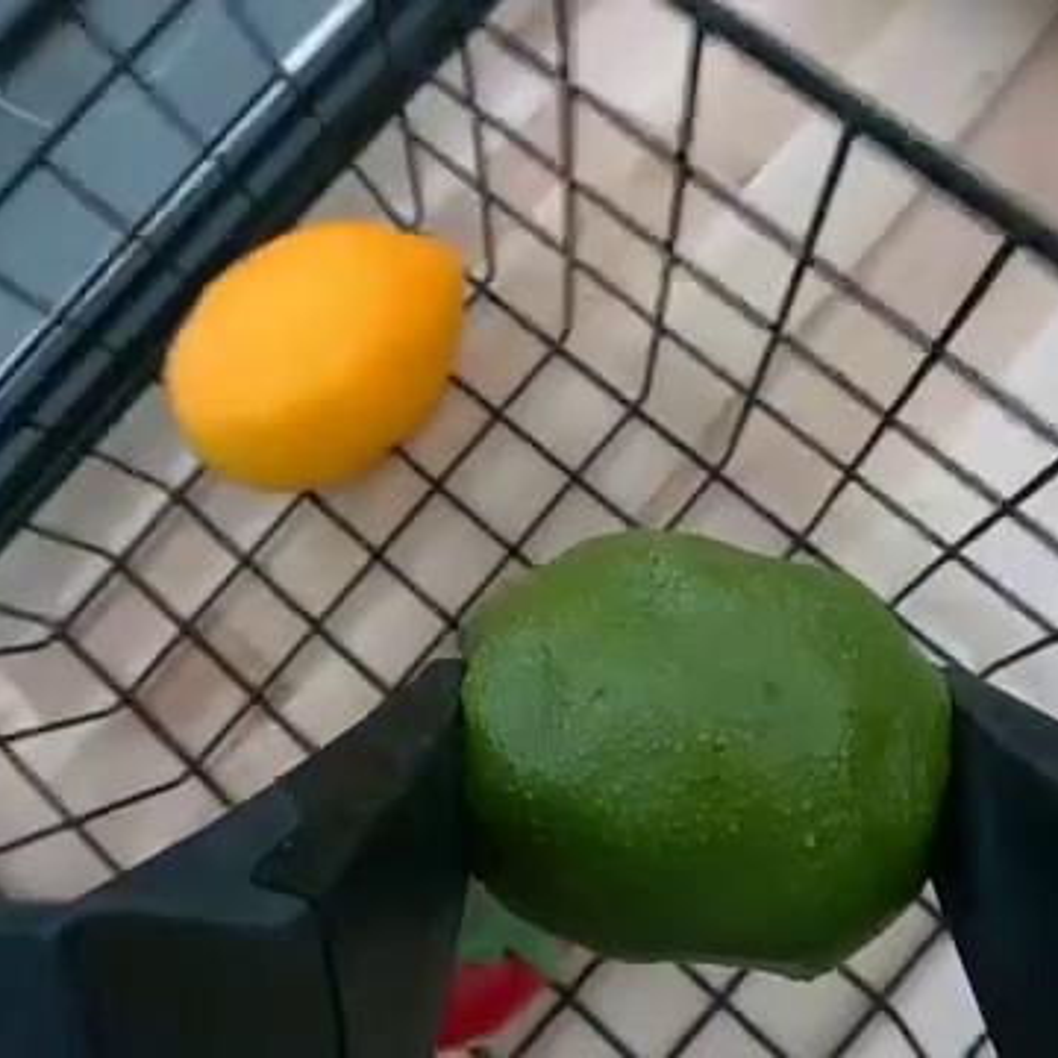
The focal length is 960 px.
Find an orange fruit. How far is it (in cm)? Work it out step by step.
Position in the image: (315, 351)
Endpoints: (278, 490), (345, 222)
Apparent span = √((345 - 278)² + (490 - 222)²) = 276 px
Actual span ≈ 6.5 cm
Depth = focal length · actual span / apparent span = 960 · 6.5 / 276 = 22.6 cm
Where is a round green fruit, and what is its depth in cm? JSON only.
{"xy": [709, 747], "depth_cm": 8.3}
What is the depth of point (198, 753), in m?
0.26
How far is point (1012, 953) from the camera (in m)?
0.08
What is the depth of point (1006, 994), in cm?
8.3
